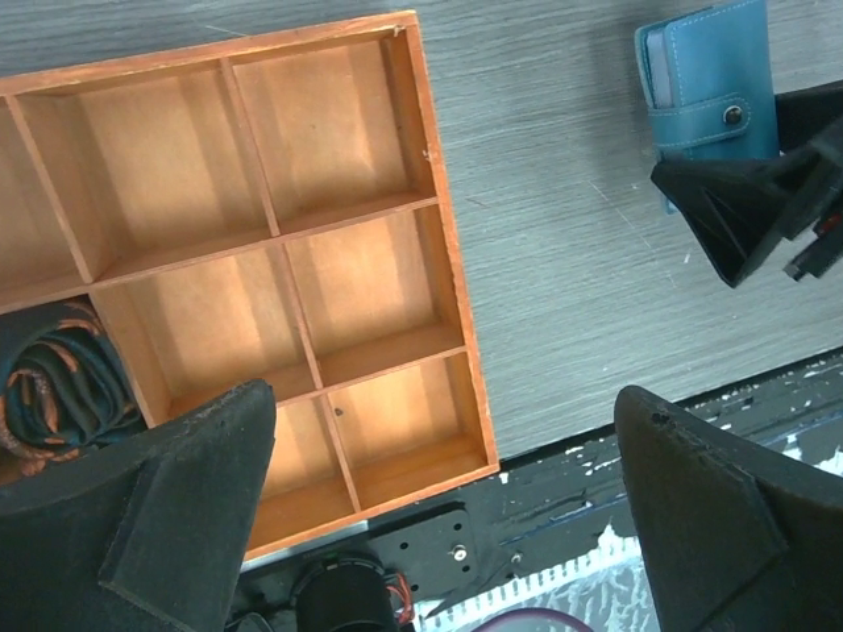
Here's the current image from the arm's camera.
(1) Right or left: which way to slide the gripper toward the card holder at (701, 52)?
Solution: right
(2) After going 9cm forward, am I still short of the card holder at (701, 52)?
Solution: yep
